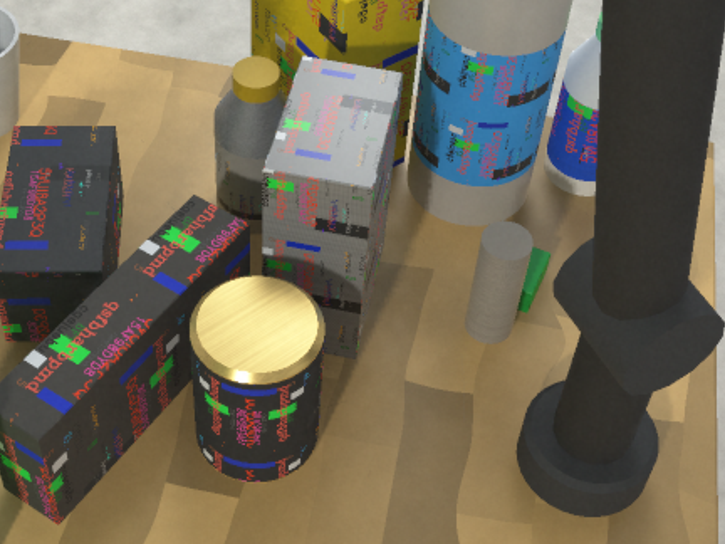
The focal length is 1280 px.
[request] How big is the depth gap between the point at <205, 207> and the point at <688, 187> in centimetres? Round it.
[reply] 22
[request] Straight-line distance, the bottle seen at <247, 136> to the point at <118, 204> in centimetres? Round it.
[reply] 11
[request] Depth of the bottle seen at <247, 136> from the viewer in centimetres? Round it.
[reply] 81
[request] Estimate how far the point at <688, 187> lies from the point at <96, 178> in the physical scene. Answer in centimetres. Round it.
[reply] 40
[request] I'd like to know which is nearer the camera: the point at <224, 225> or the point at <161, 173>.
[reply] point at <224, 225>
